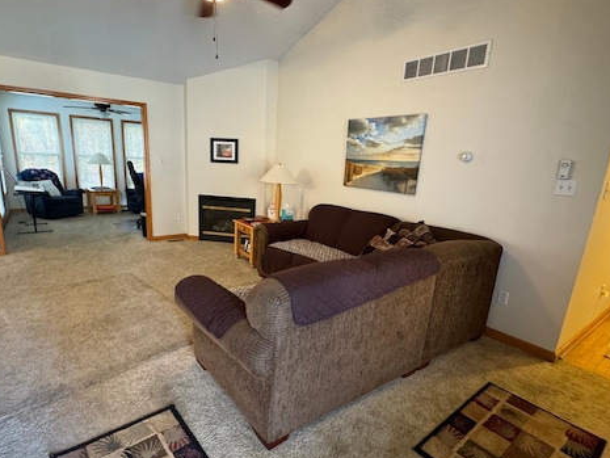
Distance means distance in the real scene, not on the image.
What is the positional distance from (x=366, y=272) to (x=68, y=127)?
796 cm

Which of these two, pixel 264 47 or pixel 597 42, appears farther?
pixel 264 47

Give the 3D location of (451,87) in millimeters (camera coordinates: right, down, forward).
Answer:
(1178, -1143, 2883)

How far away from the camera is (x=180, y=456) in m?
1.43

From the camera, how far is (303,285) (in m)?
1.37

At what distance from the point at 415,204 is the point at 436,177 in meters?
0.30

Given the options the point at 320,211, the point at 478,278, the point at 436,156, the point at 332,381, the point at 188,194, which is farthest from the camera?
the point at 188,194

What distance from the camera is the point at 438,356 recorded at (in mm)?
2403

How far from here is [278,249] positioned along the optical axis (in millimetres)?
3367

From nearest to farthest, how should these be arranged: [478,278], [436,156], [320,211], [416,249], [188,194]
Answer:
[416,249], [478,278], [436,156], [320,211], [188,194]

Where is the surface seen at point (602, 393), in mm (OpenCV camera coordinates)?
(1835, 1025, 2189)

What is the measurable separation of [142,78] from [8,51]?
4.84ft

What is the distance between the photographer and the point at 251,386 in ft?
4.92

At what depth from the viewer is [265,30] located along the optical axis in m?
3.89

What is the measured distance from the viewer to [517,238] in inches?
102

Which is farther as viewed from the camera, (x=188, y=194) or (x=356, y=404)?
(x=188, y=194)

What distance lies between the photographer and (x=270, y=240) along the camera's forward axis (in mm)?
3590

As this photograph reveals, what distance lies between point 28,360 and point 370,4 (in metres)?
4.15

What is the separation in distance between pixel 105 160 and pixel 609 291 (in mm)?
8538

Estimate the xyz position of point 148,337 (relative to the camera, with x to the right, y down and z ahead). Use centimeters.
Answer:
(-115, 80, 234)

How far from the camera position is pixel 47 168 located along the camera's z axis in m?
6.76

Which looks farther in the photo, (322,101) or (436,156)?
(322,101)

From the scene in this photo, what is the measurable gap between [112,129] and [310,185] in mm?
5777
